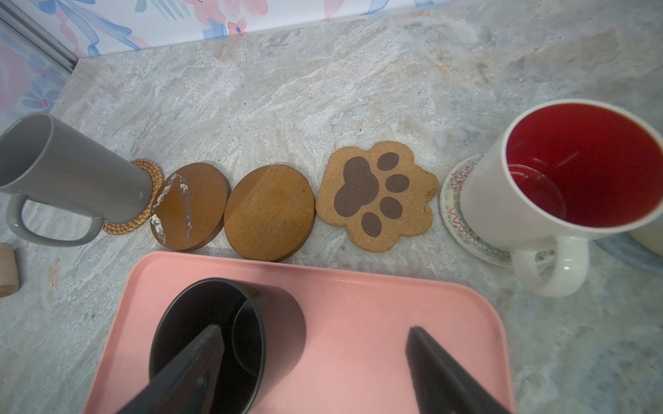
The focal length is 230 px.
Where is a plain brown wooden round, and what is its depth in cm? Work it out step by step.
Pixel: (270, 209)
Edge pixels: (270, 165), (270, 260)
Span in the image = 260 - 165 = 95 px
True span ≈ 10.6 cm
Depth = focal length · true span / span in the image = 230 · 10.6 / 95 = 25.7 cm
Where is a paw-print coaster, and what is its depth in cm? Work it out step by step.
Pixel: (376, 193)
Edge pixels: (323, 179), (431, 211)
Span in the image = √((431 - 323)² + (211 - 179)²) = 113 px
True span ≈ 11.6 cm
Depth = focal length · true span / span in the image = 230 · 11.6 / 113 = 23.6 cm
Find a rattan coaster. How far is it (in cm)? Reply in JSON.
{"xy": [148, 166], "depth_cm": 33.8}
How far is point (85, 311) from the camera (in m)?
0.289
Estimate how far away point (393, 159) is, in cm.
25.4
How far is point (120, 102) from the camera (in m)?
0.411
